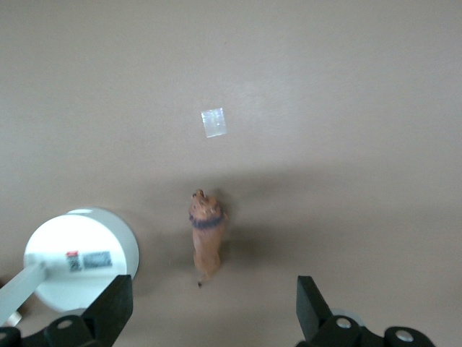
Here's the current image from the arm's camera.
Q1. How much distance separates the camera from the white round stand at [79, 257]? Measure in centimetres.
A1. Roughly 31.8 cm.

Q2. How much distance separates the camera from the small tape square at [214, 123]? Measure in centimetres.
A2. Roughly 31.7 cm.

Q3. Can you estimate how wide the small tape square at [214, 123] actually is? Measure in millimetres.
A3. roughly 25 mm

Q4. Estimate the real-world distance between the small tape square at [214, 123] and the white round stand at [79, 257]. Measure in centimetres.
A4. Straight line: 21.7 cm.

